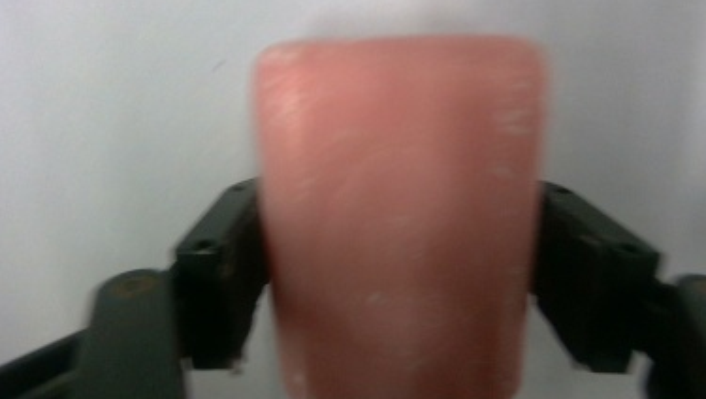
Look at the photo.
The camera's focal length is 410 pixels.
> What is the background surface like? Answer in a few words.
A plain, pale grey surface
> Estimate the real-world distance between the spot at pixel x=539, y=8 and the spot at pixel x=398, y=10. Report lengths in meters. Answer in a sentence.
Measured in 3D, the distance from the spot at pixel x=539, y=8 to the spot at pixel x=398, y=10 is 0.032 metres.
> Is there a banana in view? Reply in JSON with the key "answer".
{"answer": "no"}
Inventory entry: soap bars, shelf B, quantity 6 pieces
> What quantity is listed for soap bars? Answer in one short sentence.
The listed quantity is 6 pieces.
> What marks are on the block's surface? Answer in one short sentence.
It has faint, pale scuffs and streaks.
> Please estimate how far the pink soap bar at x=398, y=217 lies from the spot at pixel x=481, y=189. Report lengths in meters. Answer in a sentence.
The Euclidean distance from the pink soap bar at x=398, y=217 to the spot at pixel x=481, y=189 measures 0.014 metres.
